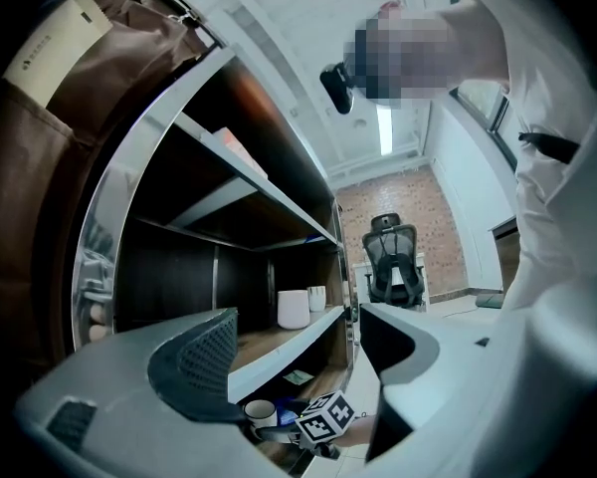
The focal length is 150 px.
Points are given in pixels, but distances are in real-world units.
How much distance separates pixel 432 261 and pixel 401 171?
1.785 meters

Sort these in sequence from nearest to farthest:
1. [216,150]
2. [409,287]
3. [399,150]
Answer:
[216,150], [409,287], [399,150]

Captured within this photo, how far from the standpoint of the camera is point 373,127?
6.574 ft

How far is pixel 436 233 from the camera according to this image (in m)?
1.969

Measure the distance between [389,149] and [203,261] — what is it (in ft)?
9.232

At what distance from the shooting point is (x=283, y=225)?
17.58 inches

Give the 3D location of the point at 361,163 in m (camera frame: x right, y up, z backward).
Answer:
(1.210, 1.439, -2.548)

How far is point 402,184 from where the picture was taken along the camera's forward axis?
2.408 metres

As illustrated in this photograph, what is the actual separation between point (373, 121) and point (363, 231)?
191.8cm

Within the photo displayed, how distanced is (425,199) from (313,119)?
2.353 m

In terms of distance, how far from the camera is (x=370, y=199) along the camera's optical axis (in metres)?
2.689

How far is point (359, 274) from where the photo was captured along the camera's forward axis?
84.14 inches

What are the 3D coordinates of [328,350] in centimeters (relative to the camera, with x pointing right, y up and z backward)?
(14.3, -53.5, -62.1)

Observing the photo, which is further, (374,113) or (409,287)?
(374,113)

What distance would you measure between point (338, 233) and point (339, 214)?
118 millimetres

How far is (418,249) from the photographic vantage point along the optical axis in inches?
82.33

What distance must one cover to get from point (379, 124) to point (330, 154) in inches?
45.29

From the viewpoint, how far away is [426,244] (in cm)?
203.3

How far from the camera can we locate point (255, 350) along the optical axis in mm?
214

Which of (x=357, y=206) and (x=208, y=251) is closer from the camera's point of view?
(x=208, y=251)

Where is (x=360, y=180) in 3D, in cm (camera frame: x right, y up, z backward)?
(129.5, 121.1, -285.3)

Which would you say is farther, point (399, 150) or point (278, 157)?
point (399, 150)

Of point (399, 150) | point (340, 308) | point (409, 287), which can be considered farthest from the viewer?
point (399, 150)
